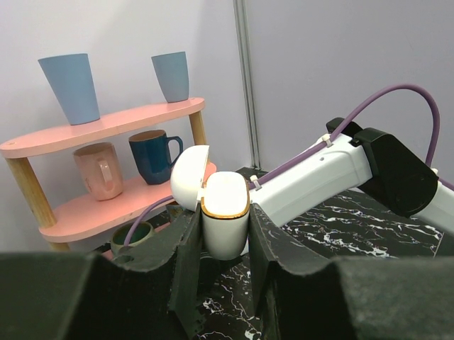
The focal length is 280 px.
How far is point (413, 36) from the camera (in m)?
0.666
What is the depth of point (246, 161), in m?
1.188
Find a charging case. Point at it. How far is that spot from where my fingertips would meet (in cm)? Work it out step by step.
Where the fingertips would meet: at (224, 208), depth ≈ 14.9 cm
Charging case: at (223, 195), depth ≈ 12.8 cm
Ahead = object depth − fingertip depth = 12.8 − 14.9 = -2.1 cm
Right of the fingertips ≈ 0.0 cm
Down from the fingertips ≈ -0.9 cm
Total distance = √(ahead² + right² + down²) = √((-2.1)² + 0.0² + (-0.9)²) = 2.3 cm
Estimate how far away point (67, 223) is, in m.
0.527
